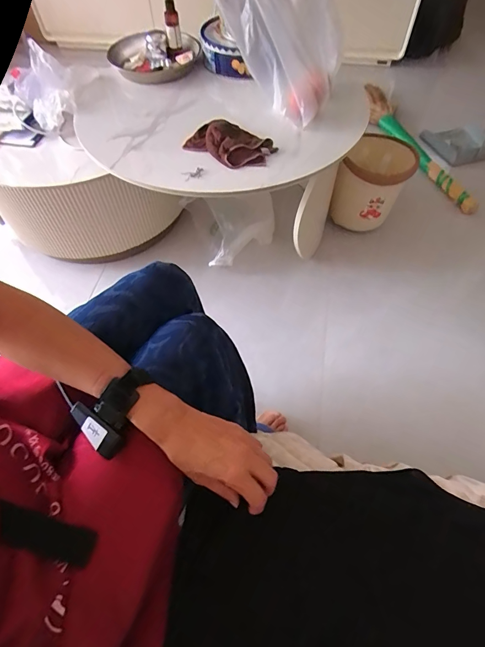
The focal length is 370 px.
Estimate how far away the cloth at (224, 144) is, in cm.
87.2
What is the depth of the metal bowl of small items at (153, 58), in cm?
109.4
